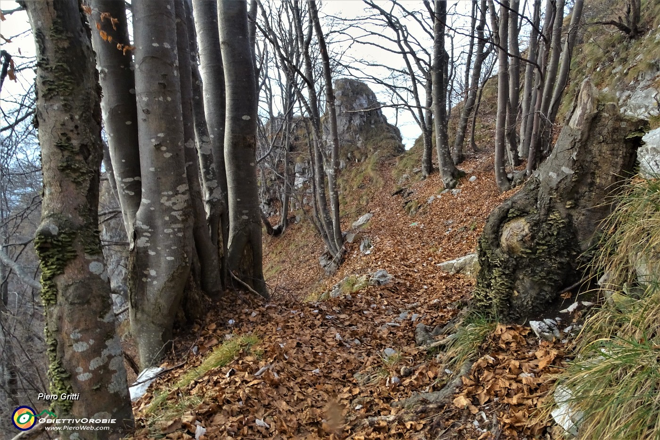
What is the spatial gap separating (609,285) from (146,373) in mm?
4209

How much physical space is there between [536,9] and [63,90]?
11651mm

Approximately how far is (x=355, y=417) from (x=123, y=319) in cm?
992

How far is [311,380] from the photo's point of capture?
10.7 ft

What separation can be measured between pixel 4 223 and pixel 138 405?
11.3 feet

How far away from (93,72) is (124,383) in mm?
1988

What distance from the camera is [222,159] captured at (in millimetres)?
5348

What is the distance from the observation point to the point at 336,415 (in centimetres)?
280

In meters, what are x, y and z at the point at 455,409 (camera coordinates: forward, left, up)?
(2.31, -0.83, -1.25)

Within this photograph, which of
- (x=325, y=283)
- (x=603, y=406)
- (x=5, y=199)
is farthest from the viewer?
(x=325, y=283)

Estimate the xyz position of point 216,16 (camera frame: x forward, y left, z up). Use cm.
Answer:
(508, 166, 296)

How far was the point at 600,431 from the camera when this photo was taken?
1577mm

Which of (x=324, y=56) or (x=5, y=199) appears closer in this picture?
(x=5, y=199)

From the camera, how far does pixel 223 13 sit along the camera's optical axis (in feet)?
16.3

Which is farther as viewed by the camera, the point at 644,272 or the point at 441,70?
the point at 441,70

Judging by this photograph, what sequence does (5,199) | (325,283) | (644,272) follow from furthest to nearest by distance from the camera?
(325,283) > (5,199) > (644,272)

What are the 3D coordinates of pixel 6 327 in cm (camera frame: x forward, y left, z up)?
(671, 622, -207)

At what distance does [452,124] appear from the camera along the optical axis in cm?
1777

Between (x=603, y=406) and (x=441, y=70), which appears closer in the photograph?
(x=603, y=406)

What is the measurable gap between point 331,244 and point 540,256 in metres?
8.09

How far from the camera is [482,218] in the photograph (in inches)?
328

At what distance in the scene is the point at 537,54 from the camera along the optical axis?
10.7m

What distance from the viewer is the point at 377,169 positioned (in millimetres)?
17656
